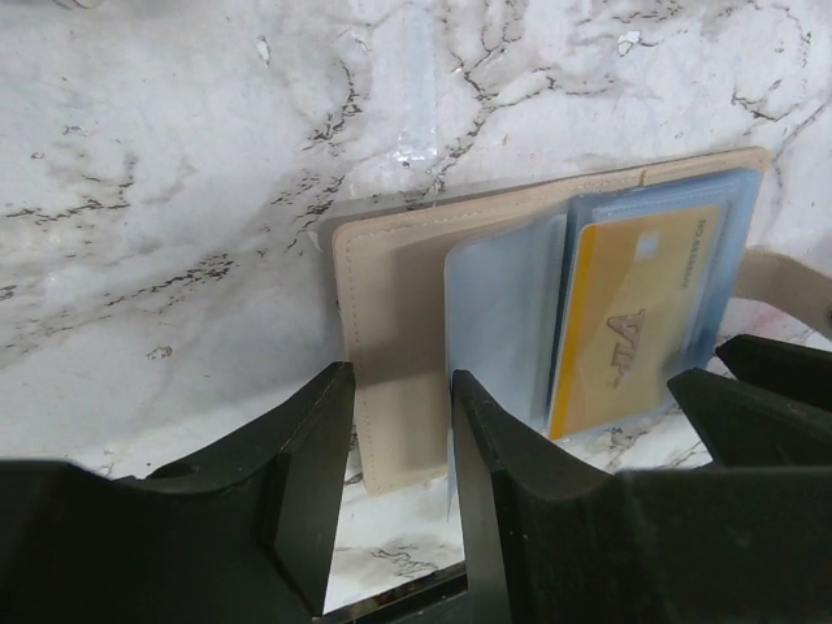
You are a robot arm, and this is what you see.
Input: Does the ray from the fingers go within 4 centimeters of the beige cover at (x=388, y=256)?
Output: yes
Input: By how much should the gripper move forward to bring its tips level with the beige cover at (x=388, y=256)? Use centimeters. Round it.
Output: Approx. 2 centimeters.
